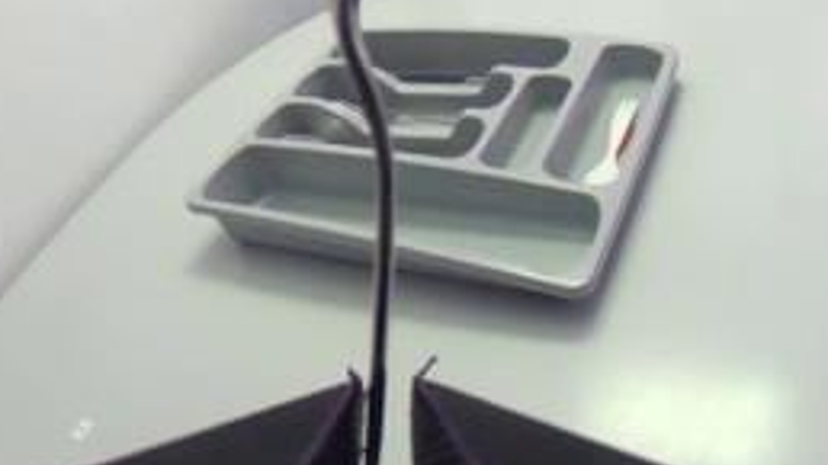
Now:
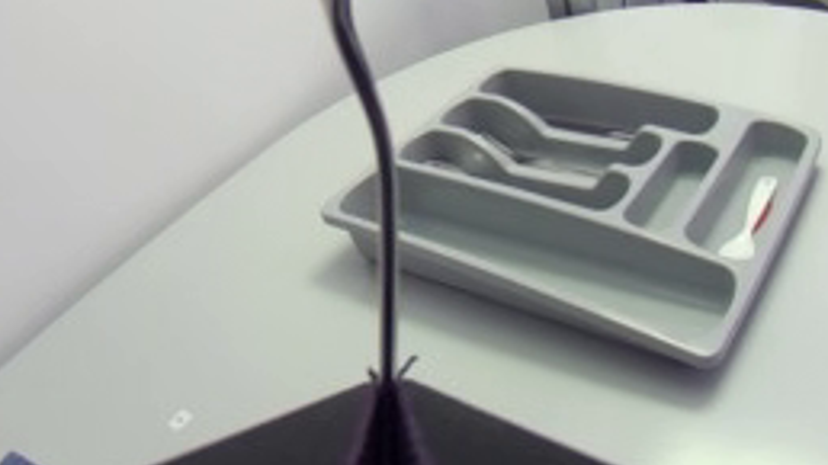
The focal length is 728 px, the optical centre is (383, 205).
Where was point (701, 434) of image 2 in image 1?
[586, 366]
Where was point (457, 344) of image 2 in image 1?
[336, 313]
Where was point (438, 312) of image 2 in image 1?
[314, 283]
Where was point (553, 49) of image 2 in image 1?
[404, 6]
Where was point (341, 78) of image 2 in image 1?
[201, 66]
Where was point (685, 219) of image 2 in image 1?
[543, 153]
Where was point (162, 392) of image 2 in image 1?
[62, 406]
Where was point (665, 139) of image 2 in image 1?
[517, 77]
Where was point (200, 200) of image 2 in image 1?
[78, 209]
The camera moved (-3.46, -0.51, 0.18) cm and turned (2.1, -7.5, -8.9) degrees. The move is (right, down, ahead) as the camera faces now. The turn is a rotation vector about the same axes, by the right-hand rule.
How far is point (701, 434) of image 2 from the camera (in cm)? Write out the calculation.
In image 1: (586, 366)
Lens distortion: too large to triangulate
Depth: about 40.1 cm
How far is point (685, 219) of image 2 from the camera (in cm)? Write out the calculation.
In image 1: (543, 153)
Lens distortion: too large to triangulate
Depth: about 50.8 cm
